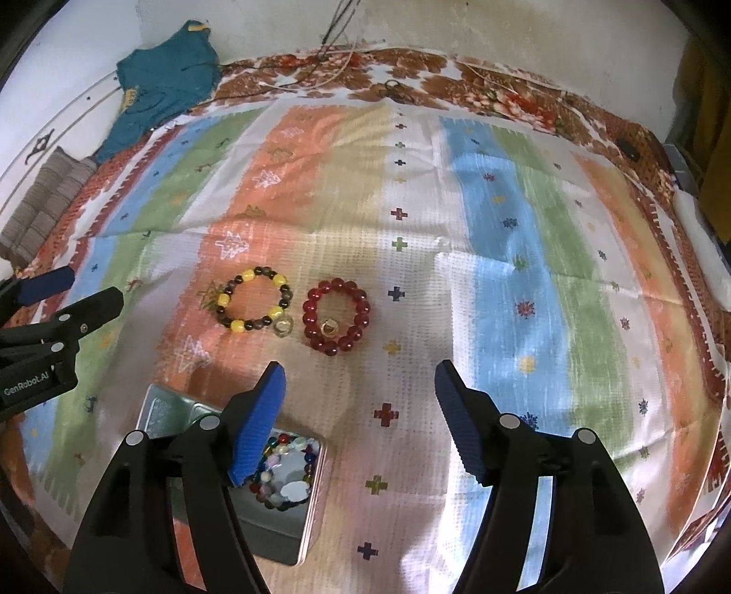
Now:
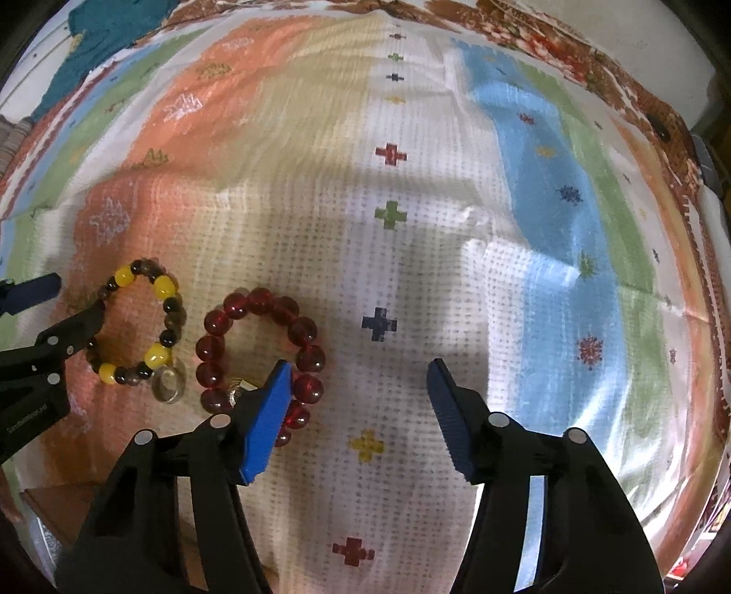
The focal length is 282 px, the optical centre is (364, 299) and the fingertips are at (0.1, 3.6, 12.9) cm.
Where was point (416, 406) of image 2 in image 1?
[416, 328]
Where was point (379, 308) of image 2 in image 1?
[396, 287]
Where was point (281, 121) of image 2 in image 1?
[336, 195]
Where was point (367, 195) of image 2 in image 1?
[387, 235]
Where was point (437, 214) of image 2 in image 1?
[422, 242]
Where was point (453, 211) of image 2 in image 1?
[430, 240]
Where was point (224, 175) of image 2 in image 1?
[311, 225]
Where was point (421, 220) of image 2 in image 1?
[414, 245]
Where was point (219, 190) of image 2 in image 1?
[310, 232]
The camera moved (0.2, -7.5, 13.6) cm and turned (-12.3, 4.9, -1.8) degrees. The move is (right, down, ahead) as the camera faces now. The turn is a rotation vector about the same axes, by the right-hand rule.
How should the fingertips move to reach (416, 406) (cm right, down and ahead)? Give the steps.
Match in image 1: (416, 328)
Lens distortion: small
Without the rotation = (416, 328) rotated by (12.3, -4.9, 1.8) degrees = (391, 268)
Disparity in y = 268 − 406 = -138 px
Pixels from centre = 268 − 299 = -31 px
Depth = (focal length × move down − pixels from centre × move ahead) / disparity = (282 × (-7.5) − (-31) × 13.6) / (-138) = (-2115 − (-421.6)) / (-138) = -1693.4 / (-138) = 12.3 cm
Right of the camera ≈ 2.4 cm
Down from the camera ≈ 5.0 cm
From the fingertips = (right, down, depth) − fingertips = (2.4, 5.0, 12.3) − (0.1, 3.6, 12.9) = (2.3, 1.4, -0.6) cm
Between the fingers? maybe
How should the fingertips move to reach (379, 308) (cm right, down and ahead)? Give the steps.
Match in image 1: (396, 287)
Lens distortion: small
Without the rotation = (396, 287) rotated by (12.3, -4.9, 1.8) degrees = (374, 226)
Disparity in y = 226 − 308 = -82 px
Pixels from centre = 226 − 299 = -73 px
Depth = (focal length × move down − pixels from centre × move ahead) / disparity = (282 × (-7.5) − (-73) × 13.6) / (-82) = (-2115 − (-992.8)) / (-82) = -1122.2 / (-82) = 13.7 cm
Right of the camera = (x − centre x) × depth / focal length = (379 − 364) × 13.7 / 282 = 0.7 cm
Down from the camera = (y − centre y) × depth / focal length = (308 − 299) × 13.7 / 282 = 0.4 cm
From the fingertips = (right, down, depth) − fingertips = (0.7, 0.4, 13.7) − (0.1, 3.6, 12.9) = (0.6, -3.2, 0.8) cm
Between the fingers? no
